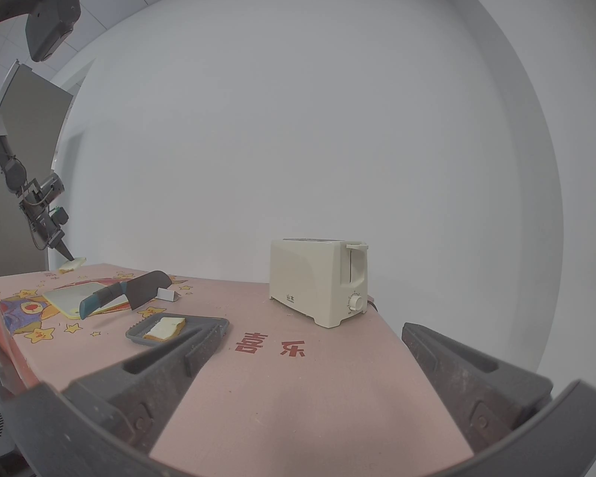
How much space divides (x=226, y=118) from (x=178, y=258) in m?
0.590

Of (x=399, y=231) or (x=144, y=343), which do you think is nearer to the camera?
(x=144, y=343)

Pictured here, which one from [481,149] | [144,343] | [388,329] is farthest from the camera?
[481,149]

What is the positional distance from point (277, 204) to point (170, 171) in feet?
1.605

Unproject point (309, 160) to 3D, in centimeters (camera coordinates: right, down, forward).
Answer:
(4.1, -27.9, 66.8)

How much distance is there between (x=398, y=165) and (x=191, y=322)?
786mm

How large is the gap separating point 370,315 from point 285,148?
1.980ft

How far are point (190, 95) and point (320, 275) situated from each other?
95.7 cm

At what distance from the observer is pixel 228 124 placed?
27.07 inches

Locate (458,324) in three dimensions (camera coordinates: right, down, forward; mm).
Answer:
(672, 371, 633)

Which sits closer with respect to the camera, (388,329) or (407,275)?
(388,329)

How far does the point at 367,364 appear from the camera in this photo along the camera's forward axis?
0.231m

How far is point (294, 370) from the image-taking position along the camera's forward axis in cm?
22.7

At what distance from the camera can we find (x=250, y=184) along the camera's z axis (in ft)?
2.242

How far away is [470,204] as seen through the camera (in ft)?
2.054

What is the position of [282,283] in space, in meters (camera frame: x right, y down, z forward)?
(-0.036, 0.107, 0.458)

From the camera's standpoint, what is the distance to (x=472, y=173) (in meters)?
0.623

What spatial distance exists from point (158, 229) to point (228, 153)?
0.425 metres

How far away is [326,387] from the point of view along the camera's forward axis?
19.3 centimetres

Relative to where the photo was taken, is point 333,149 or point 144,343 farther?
point 333,149

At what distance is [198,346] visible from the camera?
80 millimetres

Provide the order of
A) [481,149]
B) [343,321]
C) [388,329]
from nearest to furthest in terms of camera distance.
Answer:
[388,329] < [343,321] < [481,149]

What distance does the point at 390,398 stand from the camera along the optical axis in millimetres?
164
